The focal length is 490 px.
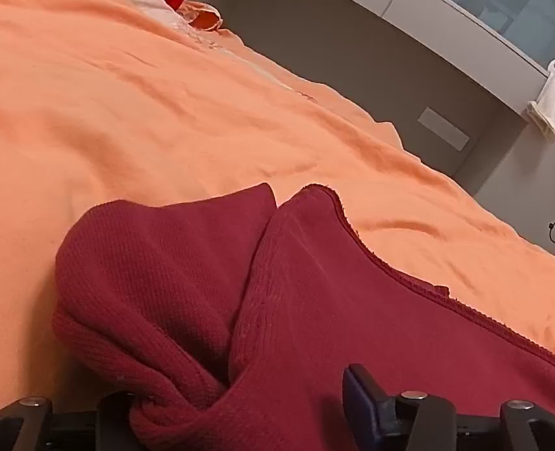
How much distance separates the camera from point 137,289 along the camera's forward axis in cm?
11.4

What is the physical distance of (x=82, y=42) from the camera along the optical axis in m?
0.397

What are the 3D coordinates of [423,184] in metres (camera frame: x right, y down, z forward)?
(0.190, -0.055, 0.612)

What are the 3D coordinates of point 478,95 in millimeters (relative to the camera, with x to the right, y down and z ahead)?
(947, -632, 2109)

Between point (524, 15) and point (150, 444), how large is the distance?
278.9 centimetres

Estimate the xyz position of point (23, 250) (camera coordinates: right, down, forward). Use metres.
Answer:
(-0.083, 0.007, 0.143)

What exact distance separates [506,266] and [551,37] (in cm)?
235.1

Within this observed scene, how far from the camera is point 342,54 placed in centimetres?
221.2

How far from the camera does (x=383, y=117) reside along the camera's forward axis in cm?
226.5

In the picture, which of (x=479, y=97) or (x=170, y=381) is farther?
(x=479, y=97)

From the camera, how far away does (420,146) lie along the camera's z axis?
88.86 inches

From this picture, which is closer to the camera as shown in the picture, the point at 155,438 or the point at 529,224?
the point at 155,438

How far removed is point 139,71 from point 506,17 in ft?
8.129

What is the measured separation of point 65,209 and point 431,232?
0.370 meters

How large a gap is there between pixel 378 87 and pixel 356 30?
30.1 centimetres

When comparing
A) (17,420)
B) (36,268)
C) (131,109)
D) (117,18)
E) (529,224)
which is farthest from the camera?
(529,224)

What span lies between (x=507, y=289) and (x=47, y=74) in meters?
0.464

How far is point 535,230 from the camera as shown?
170.9 cm

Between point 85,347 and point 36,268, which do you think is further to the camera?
point 36,268

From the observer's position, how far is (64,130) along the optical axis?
9.15 inches

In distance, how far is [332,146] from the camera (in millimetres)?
512

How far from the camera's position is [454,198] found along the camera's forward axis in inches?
24.57

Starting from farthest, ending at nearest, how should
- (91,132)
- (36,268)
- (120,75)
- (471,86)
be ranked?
(471,86) > (120,75) > (91,132) > (36,268)
